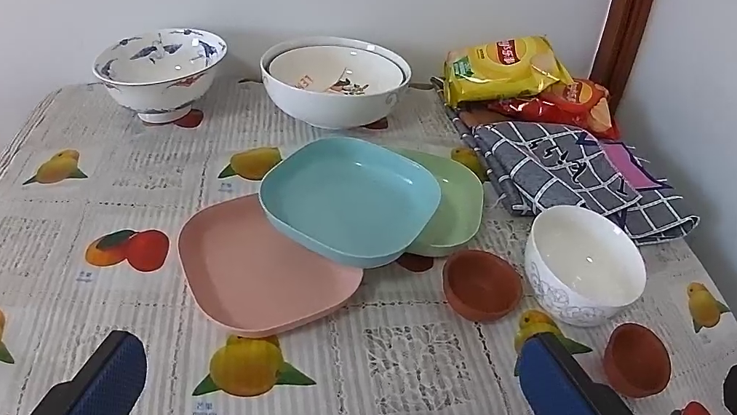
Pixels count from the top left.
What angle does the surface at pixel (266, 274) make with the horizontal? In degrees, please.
6
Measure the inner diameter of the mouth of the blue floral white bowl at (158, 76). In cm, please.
16.6
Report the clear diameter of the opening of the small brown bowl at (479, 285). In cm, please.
6.1
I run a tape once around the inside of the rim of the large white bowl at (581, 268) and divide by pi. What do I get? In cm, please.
11.5
